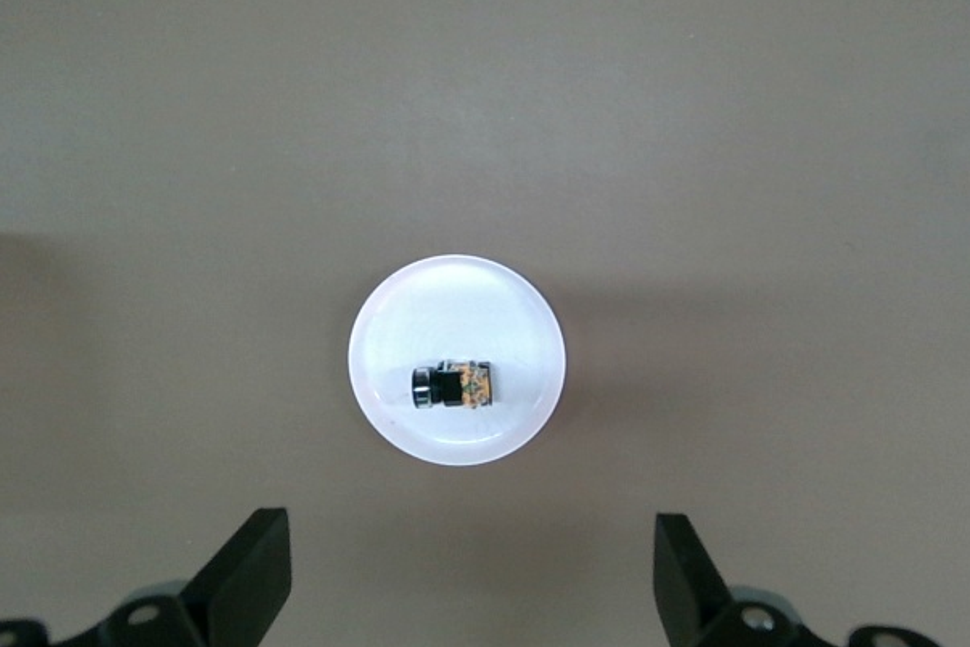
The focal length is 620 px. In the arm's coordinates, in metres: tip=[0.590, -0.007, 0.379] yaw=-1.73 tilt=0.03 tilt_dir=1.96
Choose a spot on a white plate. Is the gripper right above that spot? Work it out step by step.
White plate: pixel (467, 308)
Where the gripper would land: (512, 314)
Error right in the image ≈ -0.039 m
Error up in the image ≈ 0.006 m
Image right, in the arm's axes = (cos(yaw), sin(yaw)) = (cos(-1.73), sin(-1.73)) = (-0.159, -0.987)
Image up, in the arm's axes = (-sin(yaw), cos(yaw)) = (0.987, -0.159)
Move = error right × image right + error up × image up = -0.039 × (-0.159, -0.987) + 0.006 × (0.987, -0.159) = (0.012, 0.038) m
New position = tip + move = (0.590, -0.007) + (0.012, 0.038) = (0.602, 0.031) m
Length of the move = √(0.012² + 0.038²) = 0.040 m
Lined up (within 0.02 m)? 0.040 ≥ 0.02, so no
